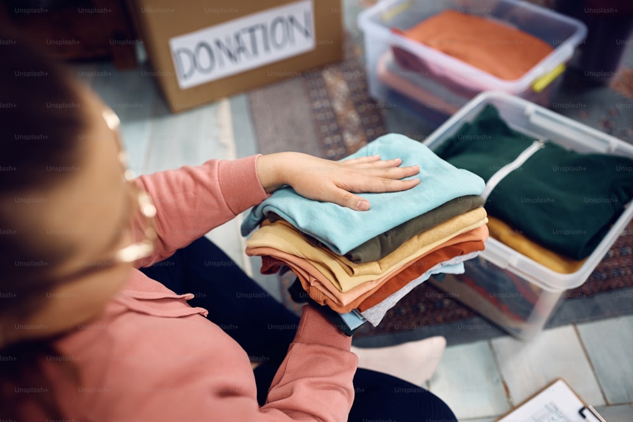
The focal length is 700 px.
lens-to-stack of folded clothes distance (cm):
77.7
camera depth of the mustard yellow folded shirt at 345,266 (cm):
78.2
Euclidean the stack of folded clothes at 373,236–the light blue folded shirt at 382,204 (cm):
4.5
